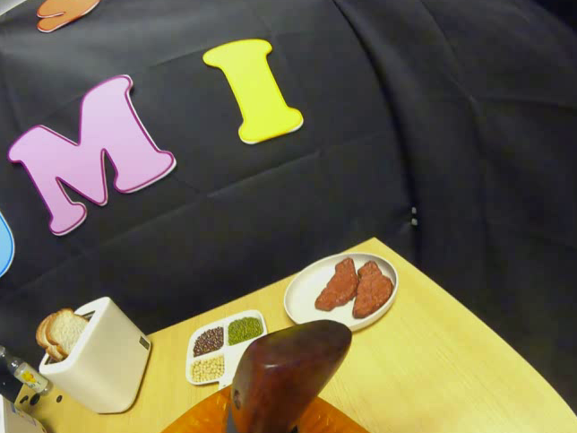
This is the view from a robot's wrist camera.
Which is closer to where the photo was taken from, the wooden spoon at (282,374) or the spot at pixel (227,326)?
wooden spoon at (282,374)
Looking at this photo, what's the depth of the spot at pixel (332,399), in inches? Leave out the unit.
11.6
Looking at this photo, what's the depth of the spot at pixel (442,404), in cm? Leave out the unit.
22.9
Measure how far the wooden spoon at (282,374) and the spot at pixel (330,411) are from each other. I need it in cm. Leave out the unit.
5.6
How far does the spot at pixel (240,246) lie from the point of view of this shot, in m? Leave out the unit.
0.700
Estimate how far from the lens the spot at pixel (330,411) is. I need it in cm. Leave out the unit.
9.1
